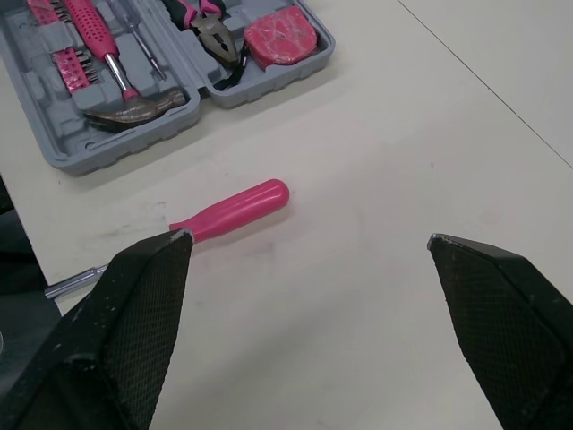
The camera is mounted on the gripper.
what is distance of the spot at pixel (457, 80) to the camera
(Unit: cm) Answer in a sentence.
It's roughly 31.1 cm from the lens.
From where the camera is, is the spot at pixel (397, 37) the more distant one compared to the spot at pixel (317, 304)? Yes or no?
yes
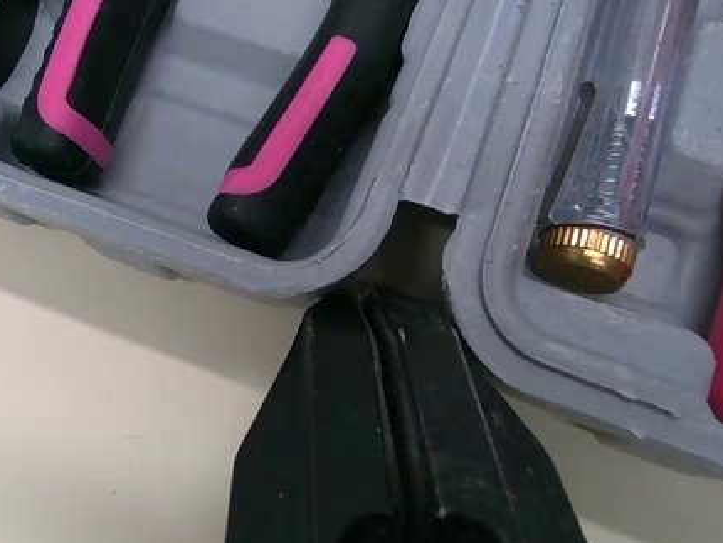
what is distance of the spot at pixel (64, 469) to the camera
(Unit: cm) Answer in a sentence.
It's roughly 9.8 cm from the lens.
From where the camera is, is the spot at pixel (357, 400) the more distant one compared to the spot at pixel (678, 106)? Yes or no?
no
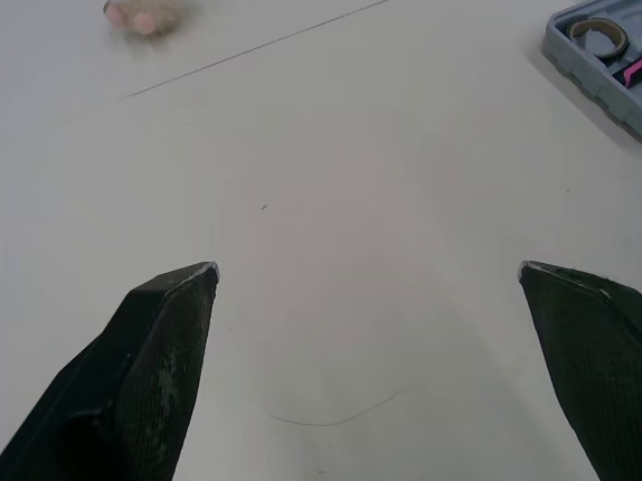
what is distance of the spot at pixel (592, 384) to the camera
(Unit: cm) Answer in a sentence.
It's roughly 7.5 cm from the lens.
From where the camera is, is the spot at pixel (273, 45) the more distant one compared to the spot at pixel (200, 340)? Yes or no?
yes
